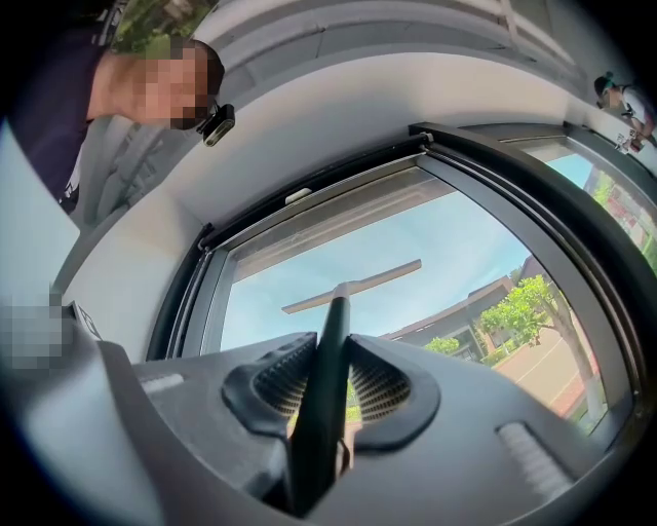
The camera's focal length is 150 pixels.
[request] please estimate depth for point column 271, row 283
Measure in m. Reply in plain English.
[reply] Its depth is about 0.434 m.
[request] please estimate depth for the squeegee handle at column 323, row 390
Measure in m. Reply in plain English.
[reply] Its depth is about 0.074 m.
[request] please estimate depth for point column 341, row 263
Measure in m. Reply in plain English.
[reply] Its depth is about 0.375 m.
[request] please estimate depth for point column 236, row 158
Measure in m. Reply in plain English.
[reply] Its depth is about 0.398 m.
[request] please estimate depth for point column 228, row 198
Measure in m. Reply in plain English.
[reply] Its depth is about 0.487 m.
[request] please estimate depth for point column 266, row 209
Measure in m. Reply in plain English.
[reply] Its depth is about 0.404 m.
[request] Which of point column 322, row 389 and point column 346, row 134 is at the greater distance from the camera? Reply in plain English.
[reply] Point column 346, row 134 is further.
